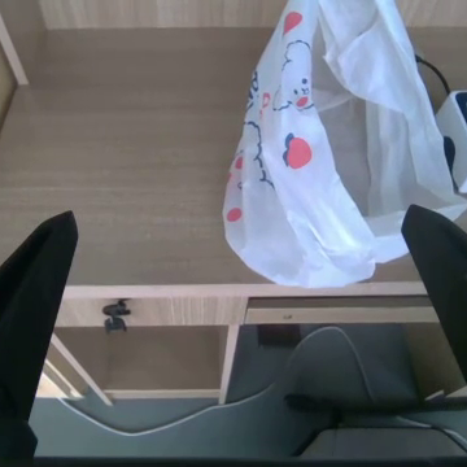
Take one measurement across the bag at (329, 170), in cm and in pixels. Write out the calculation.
Real size ≈ 26.2 cm
Opposite edges: (277, 25), (368, 278)
Size in pixels = √((368 − 277)² + (278 − 25)²) = 269 px
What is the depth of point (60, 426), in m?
1.05
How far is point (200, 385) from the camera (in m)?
0.99
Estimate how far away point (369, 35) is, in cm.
49.6
